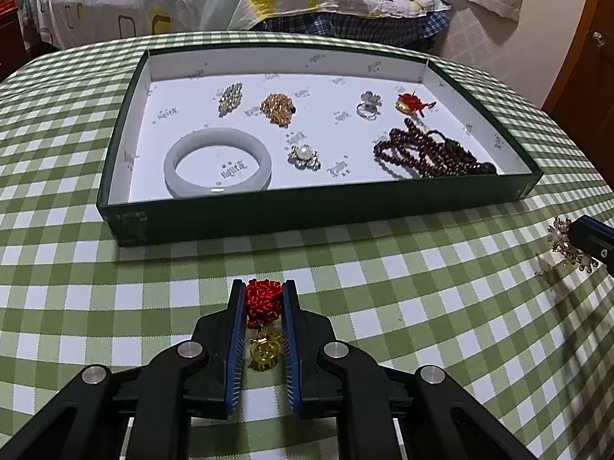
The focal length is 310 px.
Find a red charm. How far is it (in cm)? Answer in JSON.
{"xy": [262, 299], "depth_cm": 12.3}
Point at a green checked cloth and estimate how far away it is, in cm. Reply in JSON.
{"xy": [6, 171], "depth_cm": 19.4}
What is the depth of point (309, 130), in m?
0.242
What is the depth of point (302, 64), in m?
0.307
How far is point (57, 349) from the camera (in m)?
0.118
